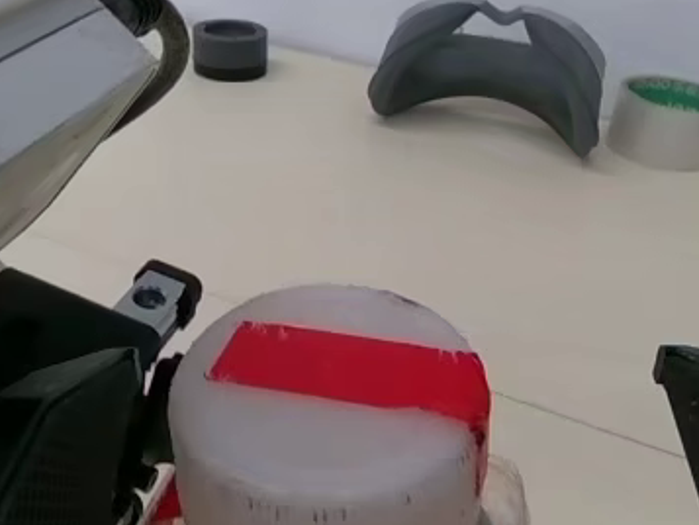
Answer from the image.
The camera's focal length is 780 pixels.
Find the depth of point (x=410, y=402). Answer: Roughly 10.0cm.
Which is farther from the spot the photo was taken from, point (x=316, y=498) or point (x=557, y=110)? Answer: Point (x=557, y=110), by depth.
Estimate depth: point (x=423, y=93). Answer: About 61.8cm from the camera.
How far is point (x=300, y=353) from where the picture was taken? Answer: Its depth is about 10.7cm.
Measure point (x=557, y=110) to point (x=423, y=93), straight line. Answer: Roughly 10.2cm.
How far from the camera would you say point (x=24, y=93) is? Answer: It's about 8.2cm away.
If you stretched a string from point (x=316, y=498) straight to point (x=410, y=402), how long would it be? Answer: I get 1.9cm.
